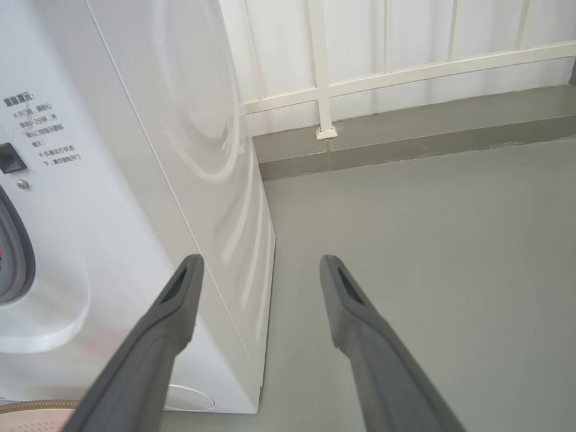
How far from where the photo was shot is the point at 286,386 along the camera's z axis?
0.490 metres

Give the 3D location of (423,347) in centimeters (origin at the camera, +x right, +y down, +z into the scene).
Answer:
(22.2, 21.9, 51.2)

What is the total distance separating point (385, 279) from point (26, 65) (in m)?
0.637

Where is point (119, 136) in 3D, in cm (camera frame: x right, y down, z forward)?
(-11.5, -5.4, 18.7)

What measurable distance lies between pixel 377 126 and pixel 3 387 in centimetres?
118.4

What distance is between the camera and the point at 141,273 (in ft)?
0.786

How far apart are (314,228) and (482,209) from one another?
0.395 meters

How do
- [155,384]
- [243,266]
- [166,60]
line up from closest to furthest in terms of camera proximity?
[155,384] < [166,60] < [243,266]

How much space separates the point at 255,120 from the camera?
1.081 metres

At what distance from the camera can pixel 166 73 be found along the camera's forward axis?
0.258m

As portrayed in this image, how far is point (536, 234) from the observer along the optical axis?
658 mm

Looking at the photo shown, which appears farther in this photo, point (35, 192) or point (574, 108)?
point (574, 108)

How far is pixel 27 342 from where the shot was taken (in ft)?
1.135

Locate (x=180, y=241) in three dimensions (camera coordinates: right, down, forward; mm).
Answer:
(-97, 24, 258)

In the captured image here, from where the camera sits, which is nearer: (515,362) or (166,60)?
(166,60)

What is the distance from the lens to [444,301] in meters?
0.574

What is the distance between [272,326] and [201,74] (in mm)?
463

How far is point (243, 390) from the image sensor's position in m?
0.387

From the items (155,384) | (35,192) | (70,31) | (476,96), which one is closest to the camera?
(155,384)

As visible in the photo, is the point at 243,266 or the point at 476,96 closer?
the point at 243,266

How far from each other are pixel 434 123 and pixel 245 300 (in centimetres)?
88.7

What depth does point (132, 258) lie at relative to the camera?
0.750 feet

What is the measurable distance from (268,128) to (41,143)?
38.63 inches
